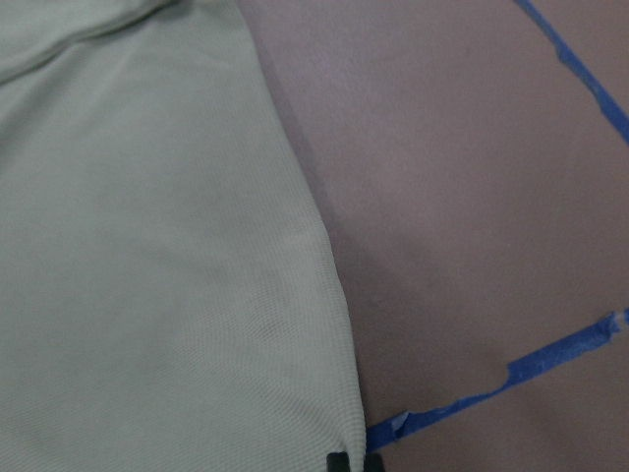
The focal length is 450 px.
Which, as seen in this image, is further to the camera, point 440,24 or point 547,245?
point 440,24

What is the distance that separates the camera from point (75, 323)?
258 mm

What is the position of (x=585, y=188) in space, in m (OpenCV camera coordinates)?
(0.141, -0.024, 0.237)

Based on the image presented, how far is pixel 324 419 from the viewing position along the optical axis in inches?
7.53

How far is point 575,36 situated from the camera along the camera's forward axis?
268 millimetres

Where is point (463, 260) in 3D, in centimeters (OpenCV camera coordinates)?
(7.6, 1.3, 23.5)

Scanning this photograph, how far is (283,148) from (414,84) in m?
0.089

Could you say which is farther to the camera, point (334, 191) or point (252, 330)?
point (334, 191)

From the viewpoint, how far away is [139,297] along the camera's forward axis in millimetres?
257

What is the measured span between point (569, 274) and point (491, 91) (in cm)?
11.4

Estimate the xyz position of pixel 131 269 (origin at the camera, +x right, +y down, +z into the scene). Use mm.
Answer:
(-107, 21, 264)

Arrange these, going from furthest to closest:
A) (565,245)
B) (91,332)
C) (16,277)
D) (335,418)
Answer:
1. (16,277)
2. (91,332)
3. (565,245)
4. (335,418)

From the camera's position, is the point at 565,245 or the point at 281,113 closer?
the point at 565,245

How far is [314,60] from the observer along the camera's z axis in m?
0.295

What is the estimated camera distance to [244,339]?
23.7 centimetres

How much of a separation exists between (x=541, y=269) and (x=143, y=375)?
21.2 cm

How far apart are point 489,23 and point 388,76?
0.234 feet

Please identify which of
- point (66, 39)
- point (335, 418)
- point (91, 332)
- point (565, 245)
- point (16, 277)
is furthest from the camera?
point (66, 39)

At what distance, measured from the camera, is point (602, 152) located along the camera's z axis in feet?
0.794

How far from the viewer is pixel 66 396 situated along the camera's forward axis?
245mm

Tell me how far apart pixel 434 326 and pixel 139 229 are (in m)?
0.178

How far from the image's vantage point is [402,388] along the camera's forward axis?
0.717 ft

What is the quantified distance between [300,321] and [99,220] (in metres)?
0.144
